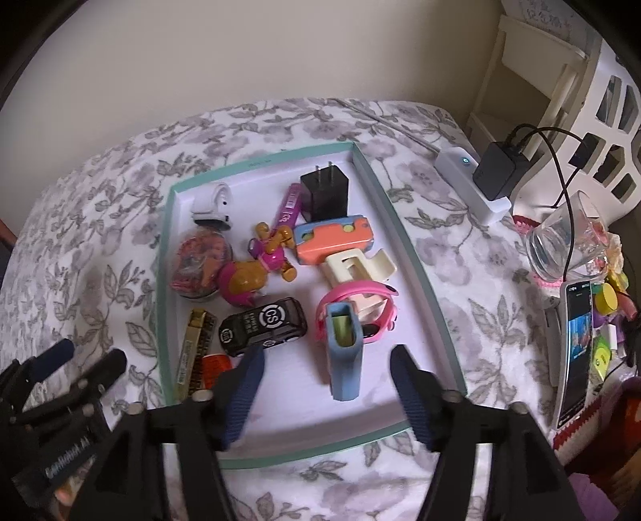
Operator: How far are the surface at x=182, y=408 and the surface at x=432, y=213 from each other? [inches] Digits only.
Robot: 11.2
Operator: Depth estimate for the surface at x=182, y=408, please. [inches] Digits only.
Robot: 2.6
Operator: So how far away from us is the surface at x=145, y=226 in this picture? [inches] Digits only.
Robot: 10.0
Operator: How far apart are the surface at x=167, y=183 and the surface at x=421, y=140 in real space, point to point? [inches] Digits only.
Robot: 15.1
